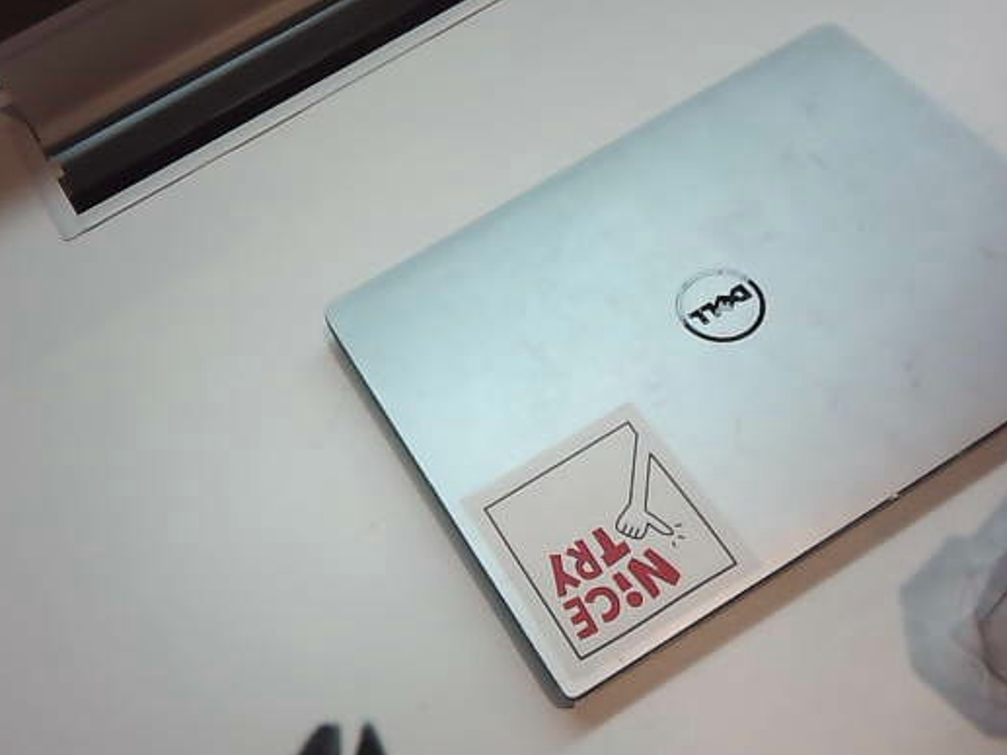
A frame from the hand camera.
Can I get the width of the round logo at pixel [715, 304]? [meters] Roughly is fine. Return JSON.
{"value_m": 0.04}
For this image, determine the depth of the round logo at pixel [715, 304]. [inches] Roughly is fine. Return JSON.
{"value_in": 17}
